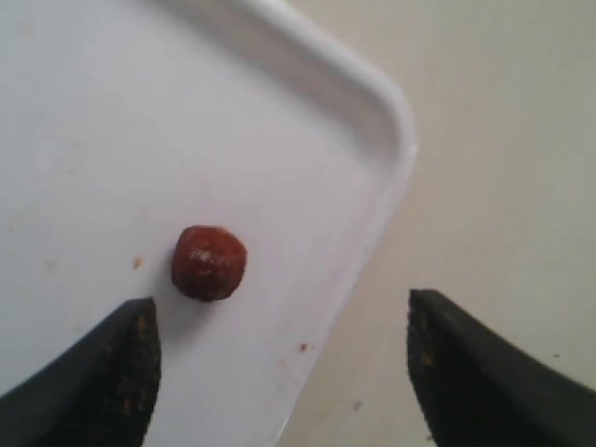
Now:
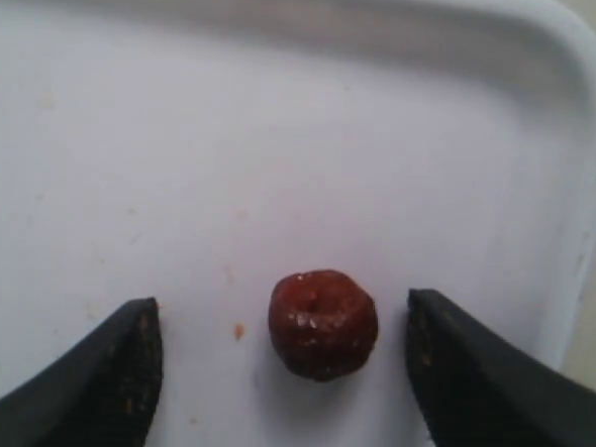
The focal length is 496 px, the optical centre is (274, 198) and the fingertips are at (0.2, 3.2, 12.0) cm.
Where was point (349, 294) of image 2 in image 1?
[234, 244]
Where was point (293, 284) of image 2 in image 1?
[198, 231]
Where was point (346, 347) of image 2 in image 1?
[228, 279]
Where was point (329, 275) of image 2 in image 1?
[220, 231]
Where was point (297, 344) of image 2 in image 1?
[197, 272]
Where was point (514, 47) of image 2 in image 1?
[360, 107]
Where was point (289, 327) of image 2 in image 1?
[194, 260]
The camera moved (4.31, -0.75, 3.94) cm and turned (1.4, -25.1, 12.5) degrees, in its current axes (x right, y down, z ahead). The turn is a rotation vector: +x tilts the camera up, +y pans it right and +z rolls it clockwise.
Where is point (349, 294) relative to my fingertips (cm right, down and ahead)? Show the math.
In image 1: (234, 244)
Lens distortion: small
Without the rotation = (234, 244) rotated by (-1.4, 25.1, -12.5) degrees = (471, 243)
Shift in x = 471 - 349 = 122 px
Pixels from centre = 471 - 274 = 197 px
Depth = (focal length · move right - pixels from centre · move ahead) / shift = (496 · 4.31 - 197 · 3.94) / 122 = (2137.76 - 776.18) / 122 = 1361.58 / 122 = 11.2 cm
Right of the camera = (x - centre x) · depth / focal length = (349 - 274) · 11.2 / 496 = 1.7 cm
Down from the camera = (y - centre y) · depth / focal length = (294 - 198) · 11.2 / 496 = 2.2 cm
Offset = (right, down, depth) - fingertips = (1.7, 2.2, 11.2) - (0.2, 3.2, 12.0) = (1.5, -1.0, -0.8) cm
Between the fingers? maybe
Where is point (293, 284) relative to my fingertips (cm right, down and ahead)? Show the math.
In image 1: (198, 231)
Lens distortion: small
Without the rotation = (198, 231) rotated by (-1.4, 25.1, -12.5) degrees = (429, 236)
Shift in x = 429 - 293 = 136 px
Pixels from centre = 429 - 274 = 155 px
Depth = (focal length · move right - pixels from centre · move ahead) / shift = (496 · 4.31 - 155 · 3.94) / 136 = (2137.76 - 610.7) / 136 = 1527.06 / 136 = 11.2 cm
Right of the camera = (x - centre x) · depth / focal length = (293 - 274) · 11.2 / 496 = 0.4 cm
Down from the camera = (y - centre y) · depth / focal length = (284 - 198) · 11.2 / 496 = 1.9 cm
Offset = (right, down, depth) - fingertips = (0.4, 1.9, 11.2) - (0.2, 3.2, 12.0) = (0.2, -1.3, -0.8) cm
Between the fingers? maybe
